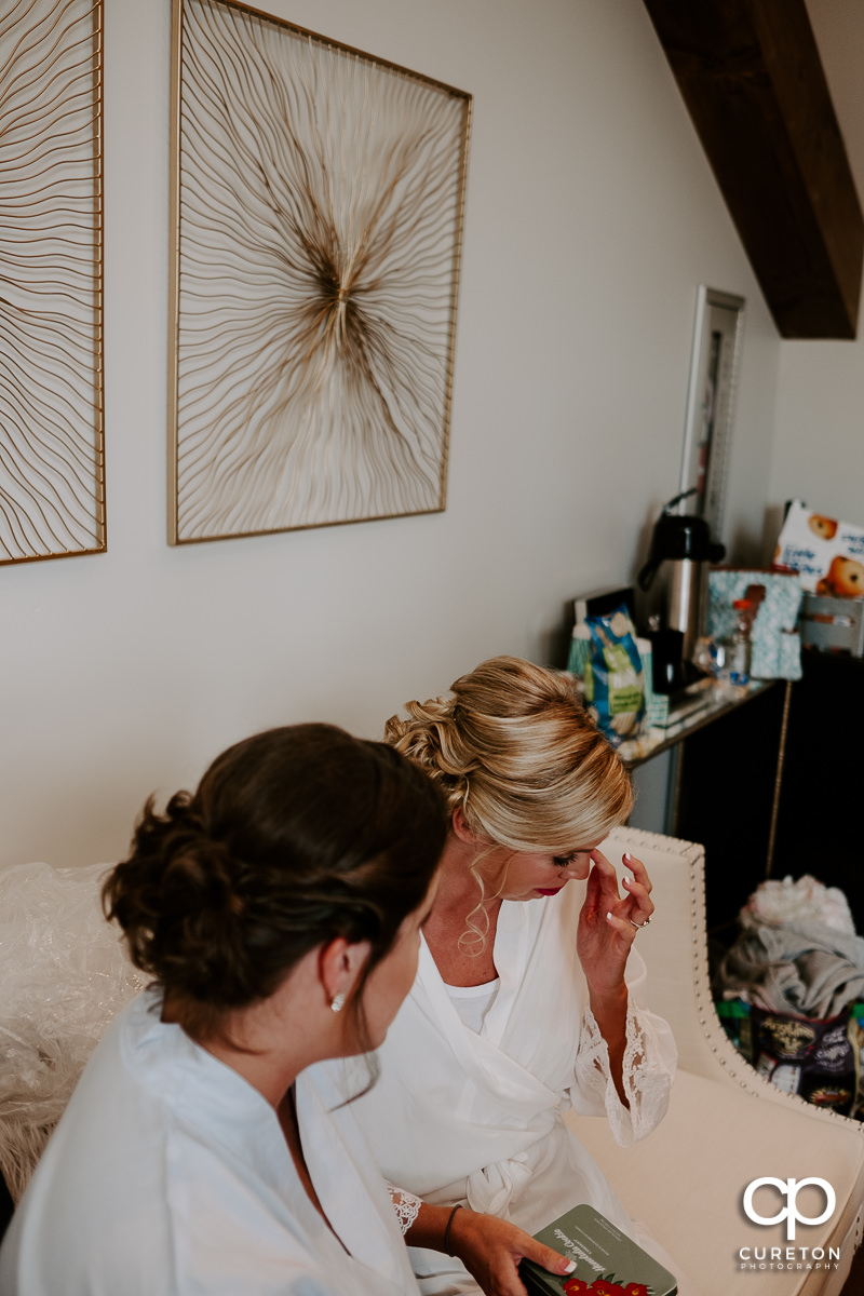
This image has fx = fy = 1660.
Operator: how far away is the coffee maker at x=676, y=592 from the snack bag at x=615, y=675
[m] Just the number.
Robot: 0.46
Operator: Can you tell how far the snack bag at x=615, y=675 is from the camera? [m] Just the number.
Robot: 2.58
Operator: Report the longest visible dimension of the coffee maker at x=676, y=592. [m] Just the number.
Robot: 0.36
